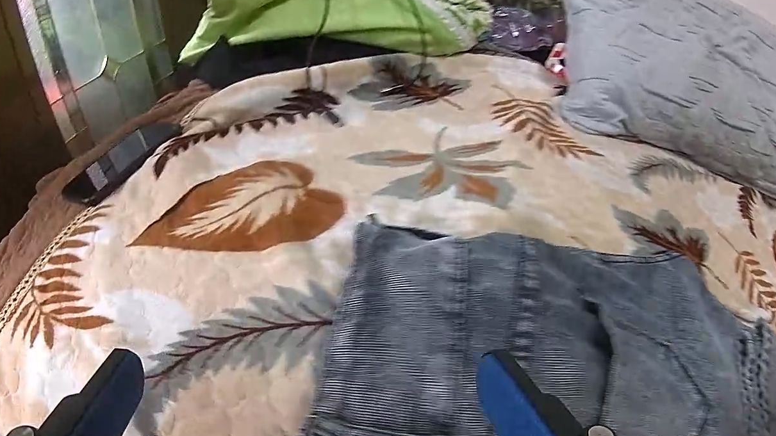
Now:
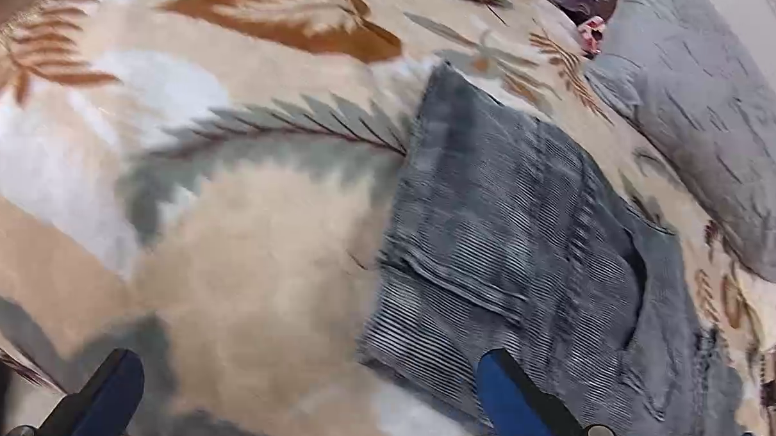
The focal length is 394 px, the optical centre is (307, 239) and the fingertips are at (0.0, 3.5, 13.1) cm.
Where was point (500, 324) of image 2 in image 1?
out of view
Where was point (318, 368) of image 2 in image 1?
out of view
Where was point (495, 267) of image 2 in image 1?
[410, 416]
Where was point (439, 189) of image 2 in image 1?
[355, 358]
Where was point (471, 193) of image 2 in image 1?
[385, 353]
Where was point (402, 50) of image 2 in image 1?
[344, 206]
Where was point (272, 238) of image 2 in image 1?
[233, 427]
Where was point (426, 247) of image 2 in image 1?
[343, 415]
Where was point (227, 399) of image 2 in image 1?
out of view
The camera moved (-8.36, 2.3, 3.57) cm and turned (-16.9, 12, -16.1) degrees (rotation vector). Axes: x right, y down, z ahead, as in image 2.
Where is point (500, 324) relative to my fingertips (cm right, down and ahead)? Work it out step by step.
Match in image 1: out of view, so can't triangulate
Depth ≈ 13.5 cm
Right of the camera ≈ 7.4 cm
Down from the camera ≈ 3.2 cm
From the fingertips = (right, down, depth) − fingertips = (7.4, 3.2, 13.5) − (0.0, 3.5, 13.1) = (7.4, -0.3, 0.4) cm
If I closed now, would that point be between the fingertips? no
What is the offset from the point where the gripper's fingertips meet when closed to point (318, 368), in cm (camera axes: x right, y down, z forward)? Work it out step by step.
Match in image 1: out of view, so can't triangulate
Depth ≈ 14.7 cm
Right of the camera ≈ 0.4 cm
Down from the camera ≈ 5.0 cm
From the fingertips = (right, down, depth) − fingertips = (0.4, 5.0, 14.7) − (0.0, 3.5, 13.1) = (0.4, 1.5, 1.6) cm
If I closed now, would that point be between the fingertips? no
